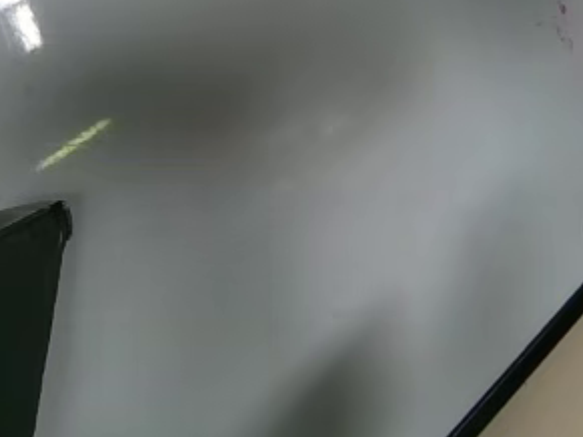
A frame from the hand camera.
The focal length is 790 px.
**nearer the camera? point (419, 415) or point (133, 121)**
Point (133, 121)

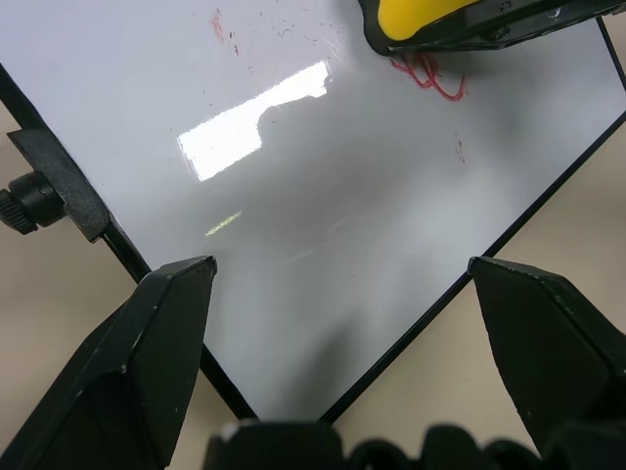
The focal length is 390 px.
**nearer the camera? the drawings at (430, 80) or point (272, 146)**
Point (272, 146)

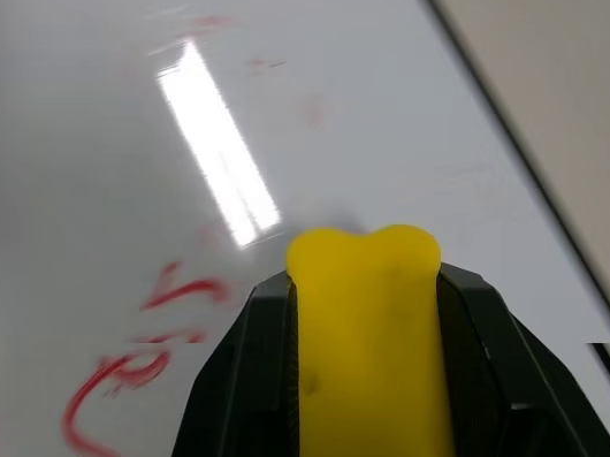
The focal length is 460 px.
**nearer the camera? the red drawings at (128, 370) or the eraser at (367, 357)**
The eraser

